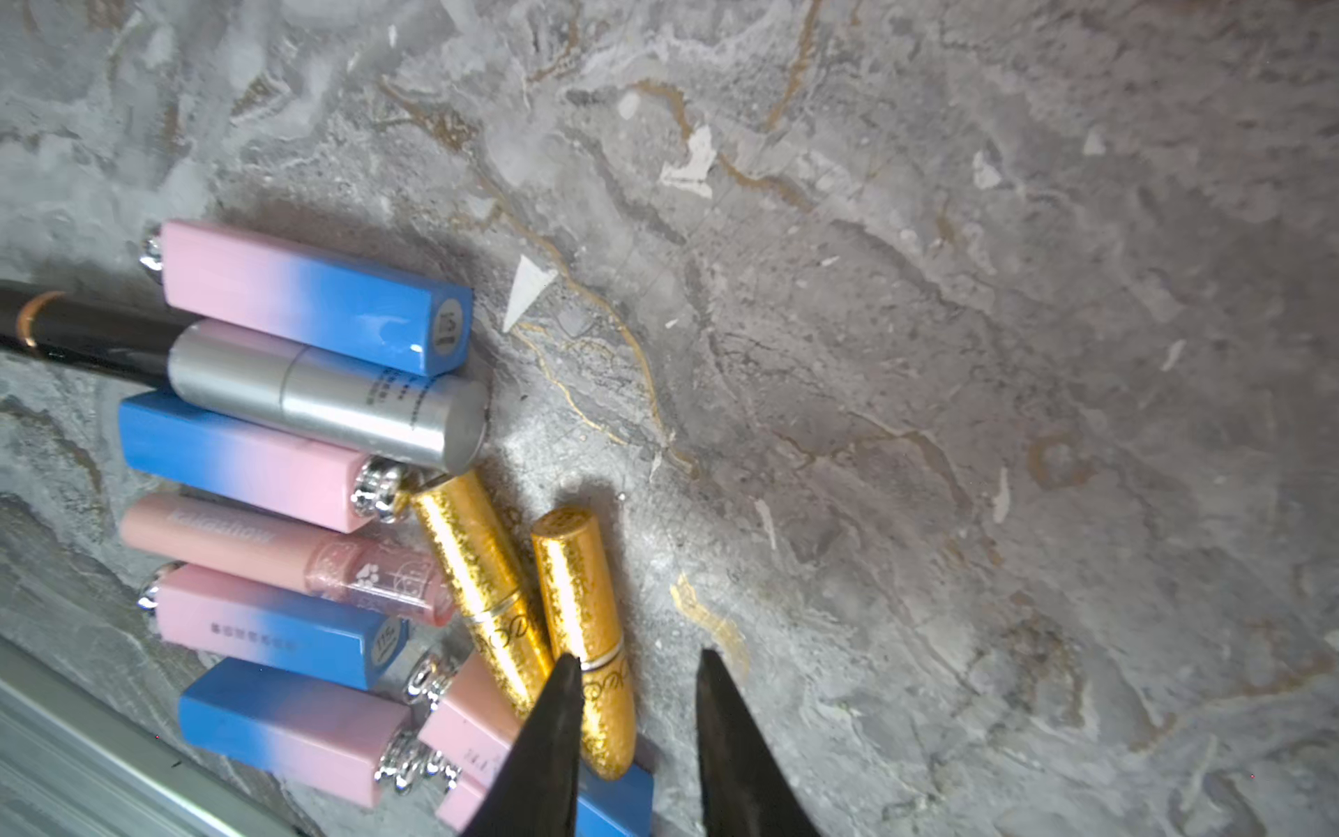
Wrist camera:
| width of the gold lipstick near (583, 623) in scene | 1.8 centimeters. |
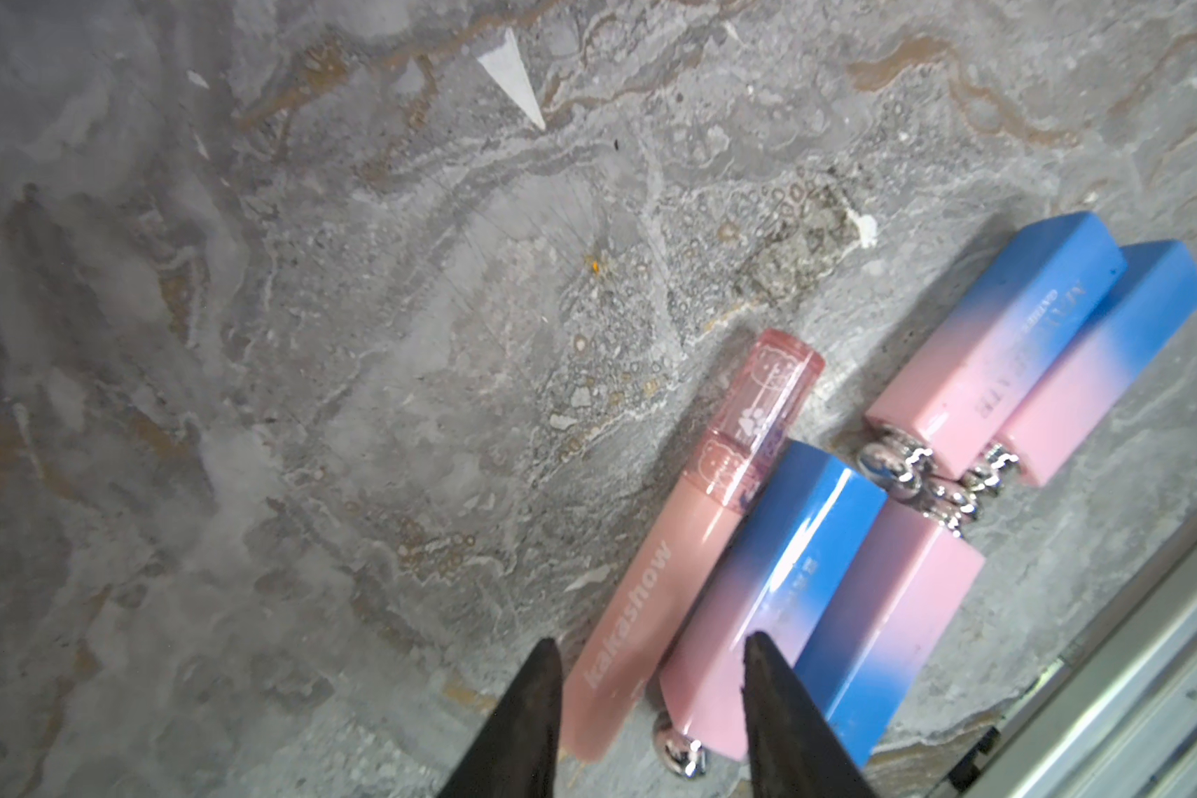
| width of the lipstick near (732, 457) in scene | 1.6 centimeters. |
